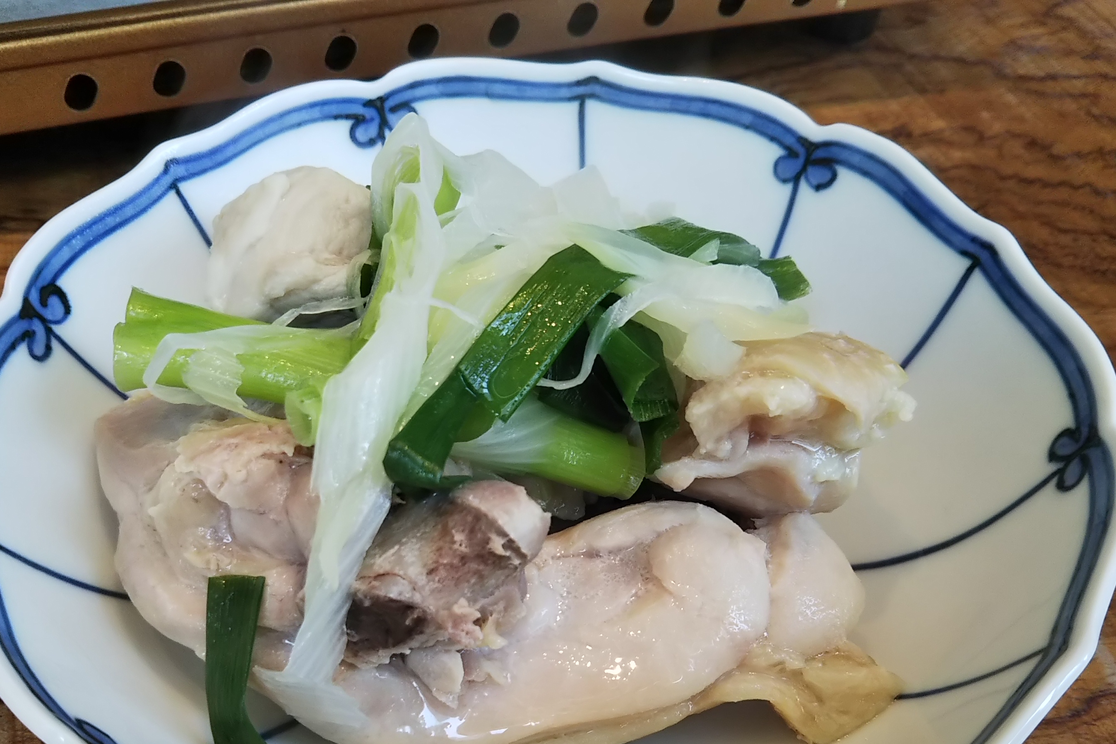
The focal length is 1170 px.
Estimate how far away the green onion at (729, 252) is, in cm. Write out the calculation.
Endpoints: (638, 227), (806, 295)
Physical size: about 3.3 cm
Apparent size = sqrt((806 - 638)^2 + (295 - 227)^2) = 181 px
Distance from the camera = focal length * physical size / apparent size = 1170 * 3.3 / 181 = 21.3 cm
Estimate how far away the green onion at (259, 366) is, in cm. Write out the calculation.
Endpoints: (120, 323), (342, 369)
Physical size: about 3.8 cm
Apparent size = sqrt((342 - 120)^2 + (369 - 323)^2) = 227 px
Distance from the camera = focal length * physical size / apparent size = 1170 * 3.8 / 227 = 19.6 cm
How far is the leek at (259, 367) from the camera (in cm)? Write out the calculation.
Endpoints: (116, 324), (338, 371)
Physical size: about 3.8 cm
Apparent size = sqrt((338 - 116)^2 + (371 - 324)^2) = 227 px
Distance from the camera = focal length * physical size / apparent size = 1170 * 3.8 / 227 = 19.6 cm
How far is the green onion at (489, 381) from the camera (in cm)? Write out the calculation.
Endpoints: (592, 255), (398, 484)
Physical size: about 4.8 cm
Apparent size = sqrt((592 - 398)^2 + (484 - 255)^2) = 300 px
Distance from the camera = focal length * physical size / apparent size = 1170 * 4.8 / 300 = 18.7 cm
